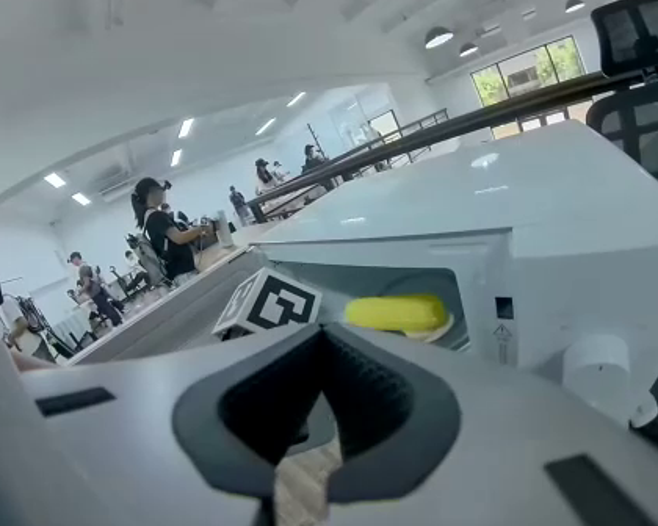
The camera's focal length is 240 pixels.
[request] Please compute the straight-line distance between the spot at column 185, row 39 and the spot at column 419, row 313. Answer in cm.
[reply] Approx. 336 centimeters
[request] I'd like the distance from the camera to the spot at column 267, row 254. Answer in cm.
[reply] Approx. 35 centimeters
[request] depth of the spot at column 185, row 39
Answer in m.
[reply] Approx. 1.67 meters
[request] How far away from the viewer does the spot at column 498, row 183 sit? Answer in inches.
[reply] Approx. 6 inches
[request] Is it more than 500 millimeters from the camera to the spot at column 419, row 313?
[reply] No
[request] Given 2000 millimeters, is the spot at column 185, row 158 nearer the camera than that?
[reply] No
